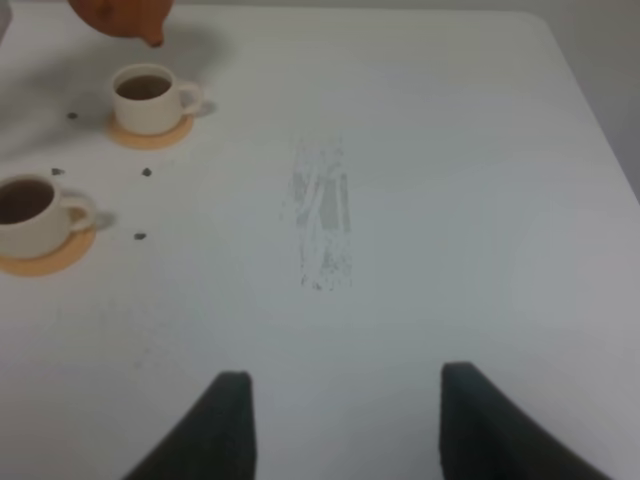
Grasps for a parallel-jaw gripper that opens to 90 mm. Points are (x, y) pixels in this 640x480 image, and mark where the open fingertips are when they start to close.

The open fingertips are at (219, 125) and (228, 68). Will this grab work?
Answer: No

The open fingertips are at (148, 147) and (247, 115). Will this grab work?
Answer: No

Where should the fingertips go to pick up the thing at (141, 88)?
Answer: [[106, 102], [197, 114]]

